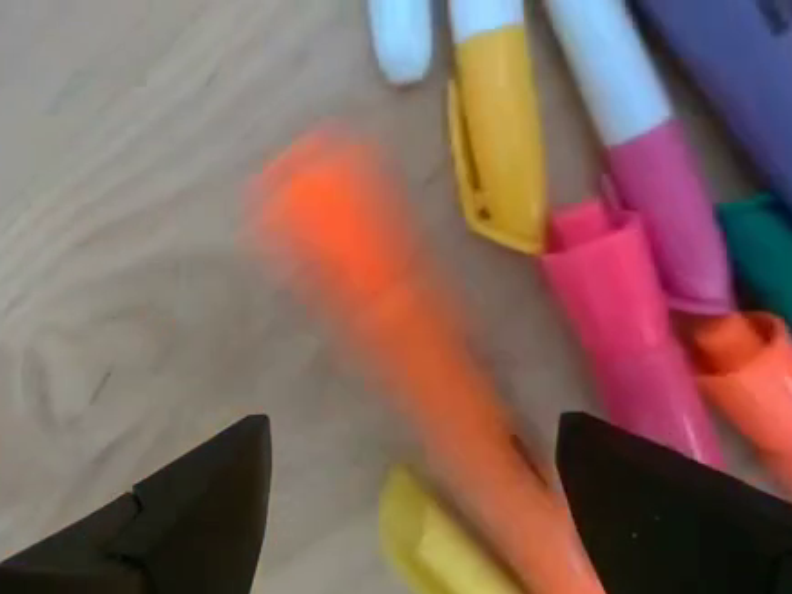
If this photo were cut into a left photo and a right photo, which one, left or right, would the orange marker at pixel (762, 383) mostly be missing from? left
Which direction, left or right, in the camera's frame, would you tell someone to slide the gripper so it sits level with the purple marker at pixel (751, 44) side to side? right
From the wrist camera's view, if the gripper slides right, is it moving away from or toward the purple marker at pixel (751, 44)? toward
Is pulling the pink marker at pixel (597, 263) to the left in the photo a way to move it away from the orange marker at pixel (762, 383)? yes
To keep a napkin apart from the pink marker at pixel (597, 263), which side of the photo, right or left, should it be placed on? left
